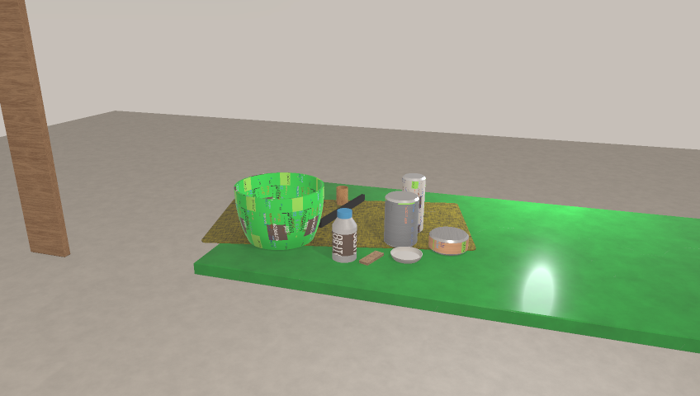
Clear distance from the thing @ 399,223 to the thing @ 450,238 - 2.6cm
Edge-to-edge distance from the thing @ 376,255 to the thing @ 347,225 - 1.3cm
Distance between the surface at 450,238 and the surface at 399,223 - 11.0cm
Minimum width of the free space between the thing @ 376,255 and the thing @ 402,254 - 1.5cm
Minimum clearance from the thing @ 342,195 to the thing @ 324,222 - 1.8cm
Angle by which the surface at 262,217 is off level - 84°
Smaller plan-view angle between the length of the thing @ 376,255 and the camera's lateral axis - 54°
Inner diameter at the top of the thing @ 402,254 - 6.5cm
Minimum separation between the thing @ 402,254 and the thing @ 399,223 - 0.6cm
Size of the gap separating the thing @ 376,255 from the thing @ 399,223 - 3.9cm
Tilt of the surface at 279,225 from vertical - 10°
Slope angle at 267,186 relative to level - 86°
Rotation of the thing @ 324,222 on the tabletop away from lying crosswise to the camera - 61°
